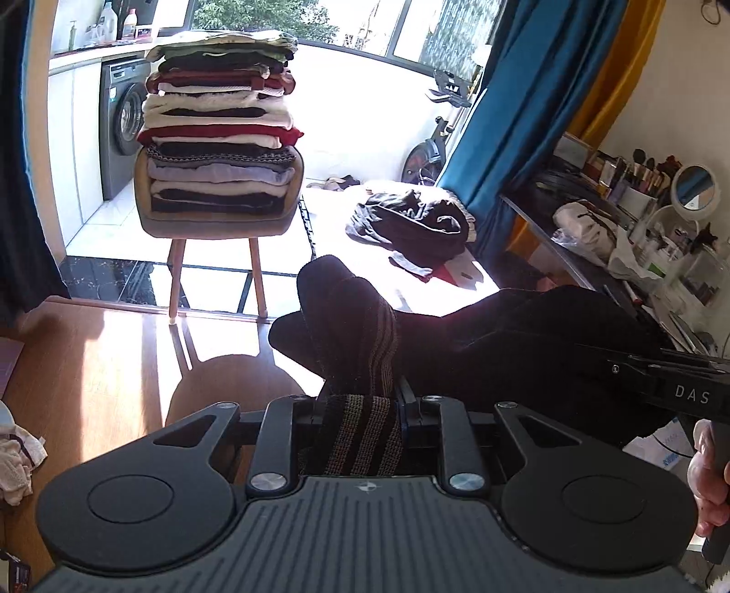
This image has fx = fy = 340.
> how far is pixel (555, 49) from pixel (122, 431) in real life
Measure in meters. No need to be exact. Leave out the unit.
1.62
> Order pixel (555, 49) and pixel (466, 566) by distance to the camera: which is closest?
pixel (466, 566)
> Report the depth value at pixel (597, 106). Measure in meters. No need to be exact. Leave out the unit.
0.82
> Depth reading at pixel (273, 88) (meters)? No need to be exact. Leave out the unit.
0.81
> How far into the scene is pixel (105, 114), counting from the camera (meters)? No need to be exact. Leave out the unit.
1.17
> Of pixel (122, 431) and pixel (470, 198), which has the smaller depth?
pixel (122, 431)
> Kindly provide the distance between pixel (273, 88) and pixel (466, 566). Measure in meters. No need to be exact. Leave out the unit.
1.05
